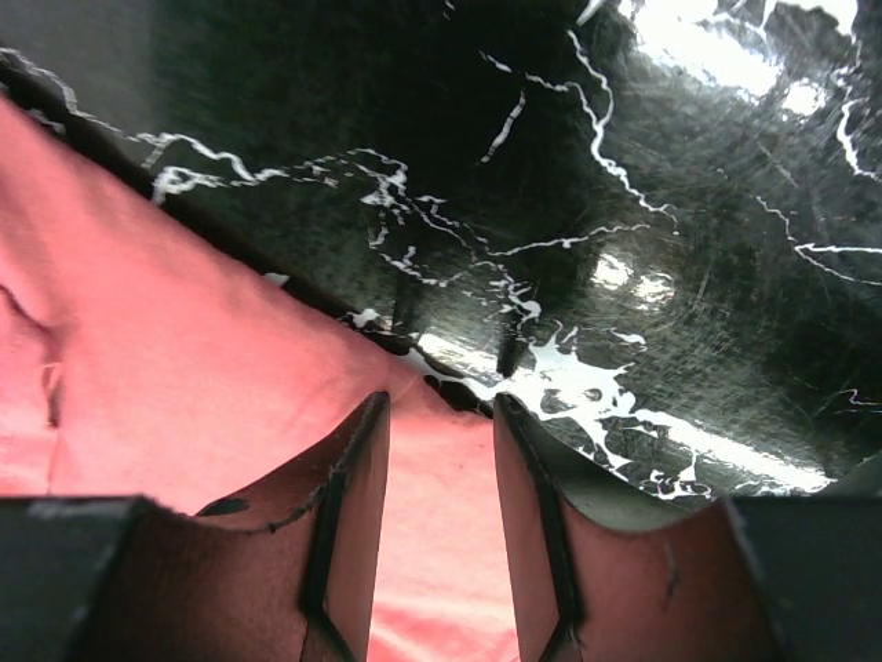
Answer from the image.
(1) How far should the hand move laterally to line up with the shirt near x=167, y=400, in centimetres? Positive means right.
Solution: -8.9
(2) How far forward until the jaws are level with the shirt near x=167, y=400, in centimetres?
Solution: 1.5
